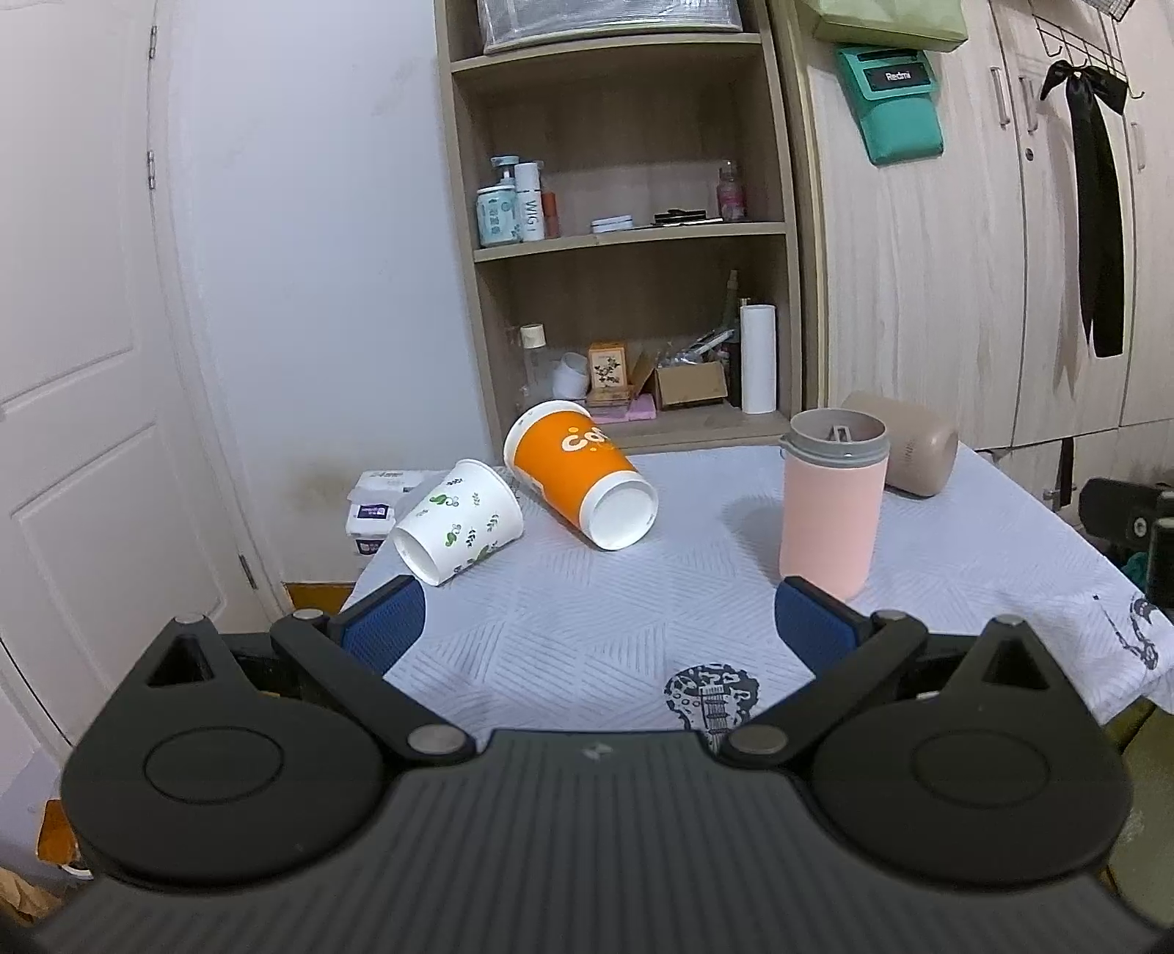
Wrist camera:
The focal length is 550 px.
- Cropping steadily from the right border, which object starts losing pixels first: the orange paper cup @ column 556, row 448 or the pink cup @ column 837, row 452?
= the pink cup
- If the pink cup @ column 837, row 452 were moved slightly leftward in the frame, would it get farther from the white leaf-print paper cup @ column 470, row 514 in the image?
= no
- Would the pink cup @ column 837, row 452 need a longer hook than the orange paper cup @ column 556, row 448 to pull it in to the camera?
= no
